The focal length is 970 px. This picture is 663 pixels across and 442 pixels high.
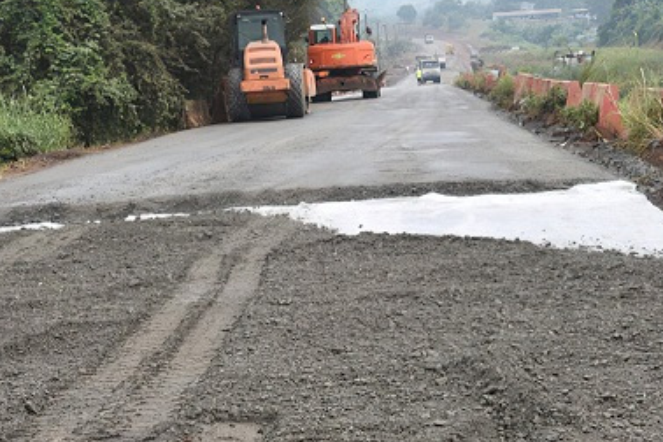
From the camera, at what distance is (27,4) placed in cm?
1876

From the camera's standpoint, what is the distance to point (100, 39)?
19763mm

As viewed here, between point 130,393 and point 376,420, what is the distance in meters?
1.02

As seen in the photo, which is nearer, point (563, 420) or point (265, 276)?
point (563, 420)

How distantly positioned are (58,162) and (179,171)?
393cm

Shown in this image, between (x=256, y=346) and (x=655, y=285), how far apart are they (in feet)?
6.91

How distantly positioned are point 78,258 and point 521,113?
47.2ft

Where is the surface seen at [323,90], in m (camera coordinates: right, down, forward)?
(-0.26, -4.30, 32.02)

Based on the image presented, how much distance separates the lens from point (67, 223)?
7.76 m

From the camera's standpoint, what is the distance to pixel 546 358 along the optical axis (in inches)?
151

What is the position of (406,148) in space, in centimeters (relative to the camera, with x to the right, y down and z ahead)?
(93, -91, 1216)

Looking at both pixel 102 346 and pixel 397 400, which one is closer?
pixel 397 400

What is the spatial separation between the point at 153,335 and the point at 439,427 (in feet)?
5.81

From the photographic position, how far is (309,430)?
3236 mm

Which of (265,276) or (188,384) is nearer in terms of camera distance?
(188,384)

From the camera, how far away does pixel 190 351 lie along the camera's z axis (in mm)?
4240

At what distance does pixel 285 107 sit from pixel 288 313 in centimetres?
1906

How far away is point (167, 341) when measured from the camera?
440cm

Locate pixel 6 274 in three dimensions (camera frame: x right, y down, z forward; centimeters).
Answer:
(-198, 33, 592)

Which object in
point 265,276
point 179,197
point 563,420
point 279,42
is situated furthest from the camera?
point 279,42

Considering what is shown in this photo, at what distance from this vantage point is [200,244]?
21.3 feet

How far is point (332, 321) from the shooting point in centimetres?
457

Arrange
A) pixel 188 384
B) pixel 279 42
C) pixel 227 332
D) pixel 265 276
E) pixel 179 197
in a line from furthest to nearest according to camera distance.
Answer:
pixel 279 42 > pixel 179 197 > pixel 265 276 > pixel 227 332 > pixel 188 384
